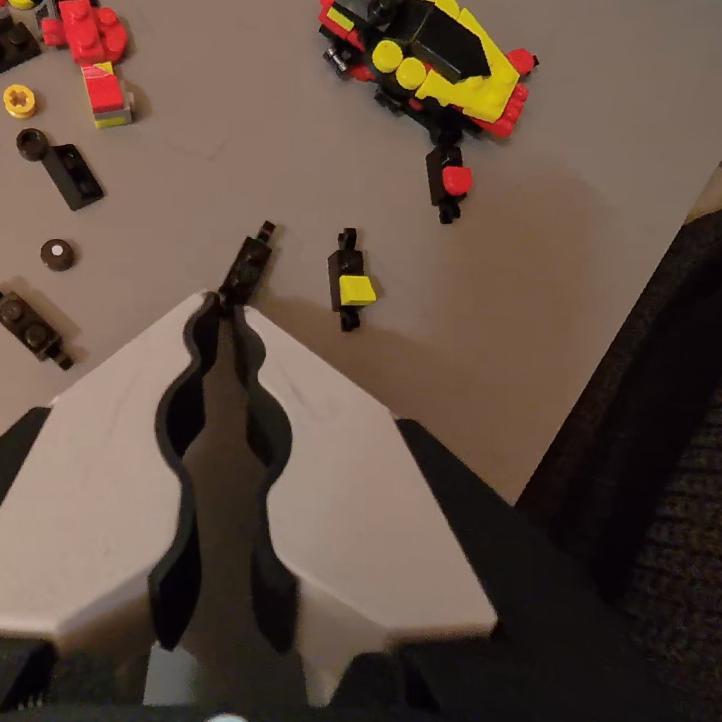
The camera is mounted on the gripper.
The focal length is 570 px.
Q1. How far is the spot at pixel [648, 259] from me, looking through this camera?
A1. 21.8 centimeters

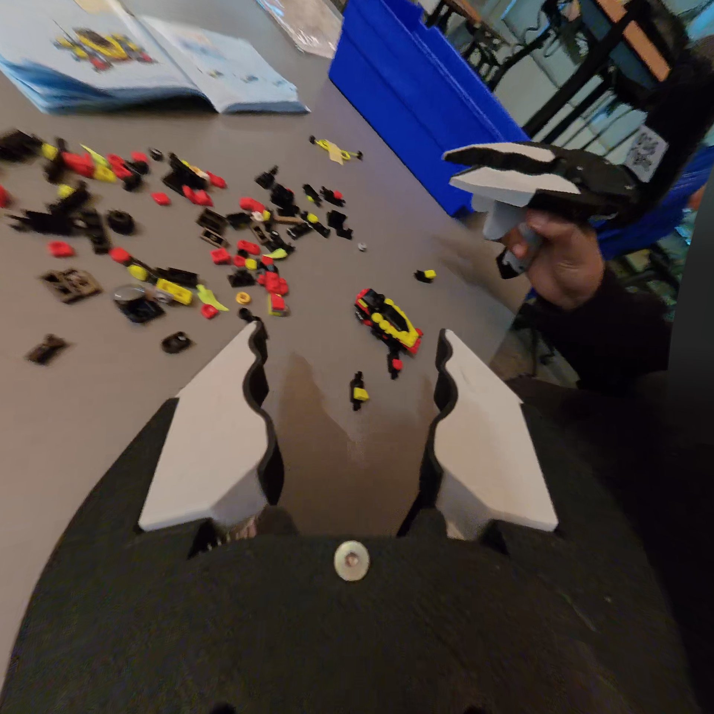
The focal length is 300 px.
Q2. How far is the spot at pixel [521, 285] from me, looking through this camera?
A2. 48.3 centimeters

